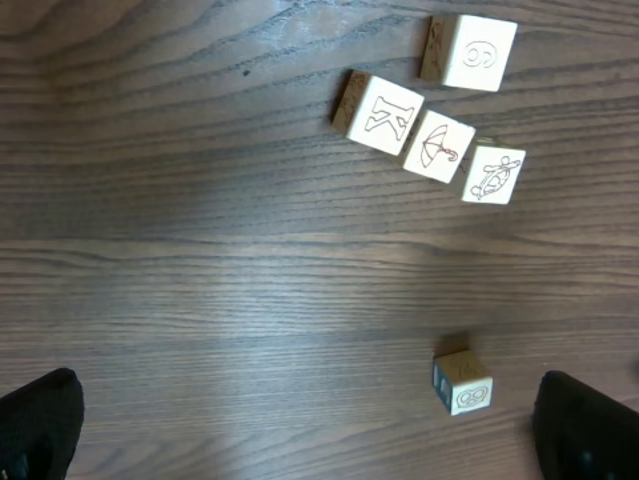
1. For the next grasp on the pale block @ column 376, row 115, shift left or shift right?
Right.
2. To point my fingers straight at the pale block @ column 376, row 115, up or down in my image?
Up.
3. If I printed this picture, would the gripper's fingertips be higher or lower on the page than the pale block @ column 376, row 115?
Lower.
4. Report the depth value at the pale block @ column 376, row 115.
20.0cm.
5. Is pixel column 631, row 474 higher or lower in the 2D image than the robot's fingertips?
Lower.
